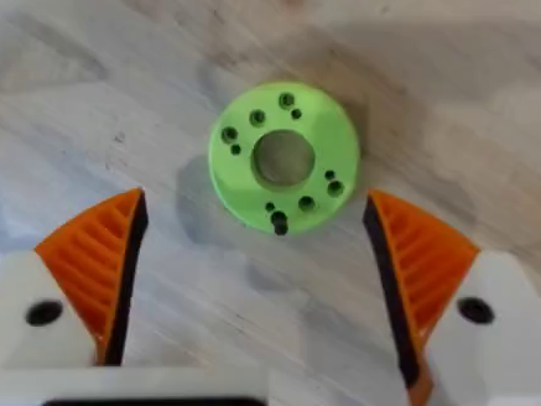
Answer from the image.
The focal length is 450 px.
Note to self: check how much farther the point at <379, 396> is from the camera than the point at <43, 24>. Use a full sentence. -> The point at <379, 396> is farther from the camera than the point at <43, 24> by 0.058 m.
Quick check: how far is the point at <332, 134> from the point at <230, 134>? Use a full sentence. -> The Euclidean distance from the point at <332, 134> to the point at <230, 134> measures 0.060 m.
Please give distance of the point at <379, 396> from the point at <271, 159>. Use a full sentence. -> The actual distance between the point at <379, 396> and the point at <271, 159> is close to 0.188 m.
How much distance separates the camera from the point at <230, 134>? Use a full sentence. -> The point at <230, 134> is at a depth of 0.268 m.
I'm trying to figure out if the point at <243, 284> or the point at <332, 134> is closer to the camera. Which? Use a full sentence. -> In the comparison between the point at <243, 284> and the point at <332, 134>, the closer to the camera is the point at <332, 134>.
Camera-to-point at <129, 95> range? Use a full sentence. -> In camera coordinates, the point at <129, 95> has a depth of 0.278 m.
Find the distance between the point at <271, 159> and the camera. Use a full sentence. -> By my estimate, the point at <271, 159> is 0.281 m from the camera.
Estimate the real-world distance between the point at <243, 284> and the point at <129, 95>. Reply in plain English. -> Straight-line distance, the point at <243, 284> to the point at <129, 95>: 0.145 m.
